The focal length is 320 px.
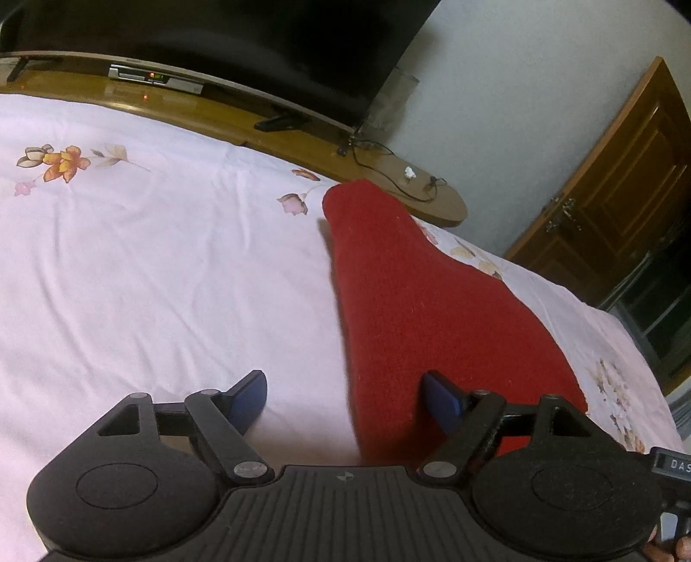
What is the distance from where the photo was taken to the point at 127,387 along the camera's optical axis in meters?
0.115

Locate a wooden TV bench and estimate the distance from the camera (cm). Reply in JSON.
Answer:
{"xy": [302, 133], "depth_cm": 71.9}

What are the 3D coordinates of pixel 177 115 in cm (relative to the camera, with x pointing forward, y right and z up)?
(52.1, -34.7, 38.0)

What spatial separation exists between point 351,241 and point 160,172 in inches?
6.81

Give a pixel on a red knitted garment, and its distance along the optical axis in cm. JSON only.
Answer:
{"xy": [410, 293], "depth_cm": 18.1}

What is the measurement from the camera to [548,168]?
1.139 meters

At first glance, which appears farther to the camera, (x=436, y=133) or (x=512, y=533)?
(x=436, y=133)

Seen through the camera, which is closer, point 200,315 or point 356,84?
point 200,315

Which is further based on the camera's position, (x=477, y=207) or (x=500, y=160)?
(x=477, y=207)

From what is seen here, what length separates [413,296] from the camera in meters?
0.180

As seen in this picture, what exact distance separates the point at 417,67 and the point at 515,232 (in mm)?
907

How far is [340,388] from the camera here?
18.0cm

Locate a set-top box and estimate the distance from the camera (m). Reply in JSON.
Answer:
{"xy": [155, 77], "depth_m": 0.541}

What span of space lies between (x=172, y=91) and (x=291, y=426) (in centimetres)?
81.4

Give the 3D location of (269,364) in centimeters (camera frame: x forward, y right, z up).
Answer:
(16.6, -4.1, -3.3)

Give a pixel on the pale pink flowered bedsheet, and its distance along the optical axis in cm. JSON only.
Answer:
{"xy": [150, 259], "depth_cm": 16.8}

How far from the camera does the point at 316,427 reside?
0.506 feet

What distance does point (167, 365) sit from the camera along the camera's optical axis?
5.27 inches

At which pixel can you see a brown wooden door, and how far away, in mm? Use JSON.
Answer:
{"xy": [613, 181], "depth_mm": 1029}

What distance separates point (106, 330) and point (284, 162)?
292 millimetres

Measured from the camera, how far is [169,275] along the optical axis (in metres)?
0.169

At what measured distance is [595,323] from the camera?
2.198 feet

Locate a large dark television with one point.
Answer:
(217,34)
